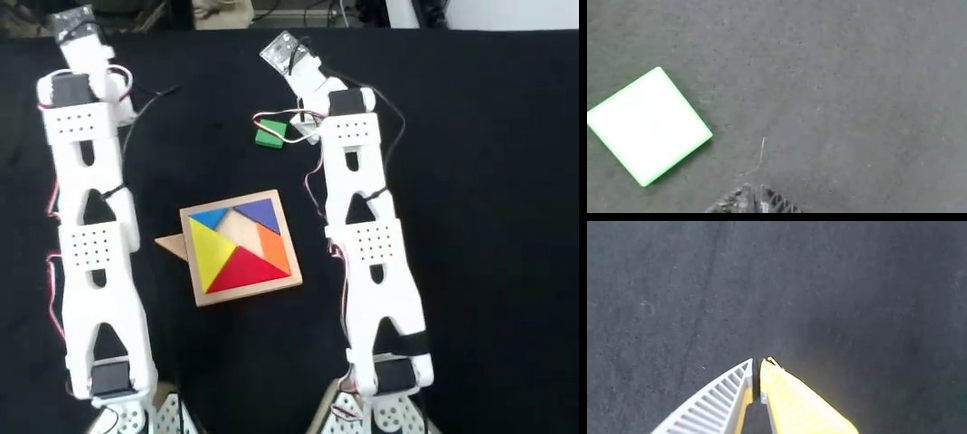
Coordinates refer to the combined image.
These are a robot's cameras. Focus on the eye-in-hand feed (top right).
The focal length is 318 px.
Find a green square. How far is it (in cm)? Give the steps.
Location: (647, 125)
Opposite edges: (619, 90), (677, 163)
Span in the image = √((677 - 619)² + (163 - 90)²) = 93 px
Actual span ≈ 3.8 cm
Depth = focal length × actual span / span in the image = 318 × 3.8 / 93 = 13.0 cm
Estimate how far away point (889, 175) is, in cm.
17.6
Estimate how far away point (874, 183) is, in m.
0.174
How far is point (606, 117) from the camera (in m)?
0.131
